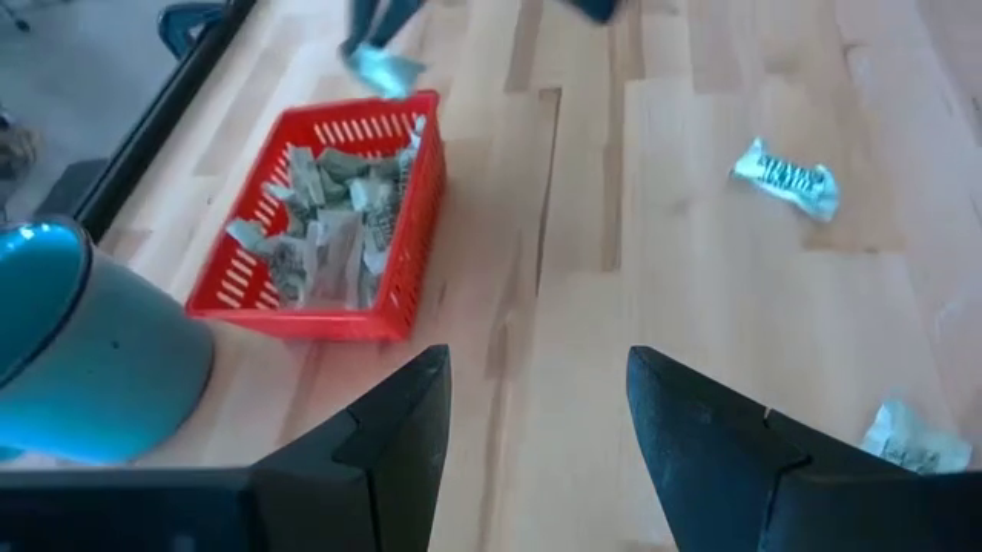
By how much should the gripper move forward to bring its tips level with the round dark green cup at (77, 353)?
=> 99 millimeters.
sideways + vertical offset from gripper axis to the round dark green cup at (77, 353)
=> Left: 198 millimeters, down: 51 millimeters.
